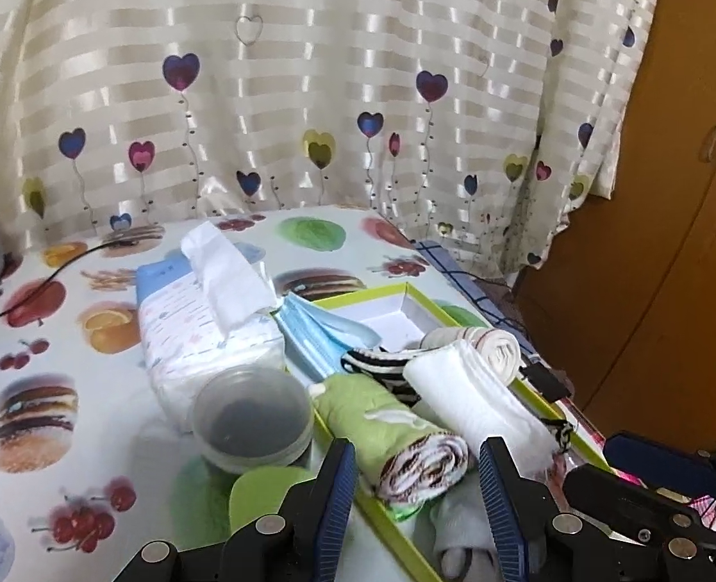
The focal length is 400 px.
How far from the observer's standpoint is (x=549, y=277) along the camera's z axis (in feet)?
3.325

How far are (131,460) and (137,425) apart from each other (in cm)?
2.9

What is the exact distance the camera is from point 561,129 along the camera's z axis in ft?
2.519

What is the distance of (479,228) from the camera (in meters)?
0.924

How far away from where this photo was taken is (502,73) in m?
0.702

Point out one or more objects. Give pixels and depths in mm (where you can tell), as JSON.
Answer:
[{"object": "heart-patterned curtain", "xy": [287, 71], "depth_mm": 567}, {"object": "tissue pack", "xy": [204, 328], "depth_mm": 232}, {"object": "fruit-print tablecloth", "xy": [32, 359]}]

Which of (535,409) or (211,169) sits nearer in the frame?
(535,409)

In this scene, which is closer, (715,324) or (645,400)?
(715,324)

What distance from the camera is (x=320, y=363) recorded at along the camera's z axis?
0.917 ft

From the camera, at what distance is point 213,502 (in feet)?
0.673

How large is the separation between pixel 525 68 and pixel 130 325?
84.4cm

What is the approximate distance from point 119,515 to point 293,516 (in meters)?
0.189

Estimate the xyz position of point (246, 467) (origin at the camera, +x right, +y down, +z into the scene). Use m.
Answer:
(-0.057, 0.083, 0.173)

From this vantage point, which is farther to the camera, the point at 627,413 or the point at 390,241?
the point at 627,413

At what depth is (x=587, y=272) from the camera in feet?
2.970

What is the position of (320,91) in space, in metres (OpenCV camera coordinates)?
(-0.072, -0.341, 0.612)

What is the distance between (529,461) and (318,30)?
0.652 metres

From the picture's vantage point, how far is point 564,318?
3.235 feet
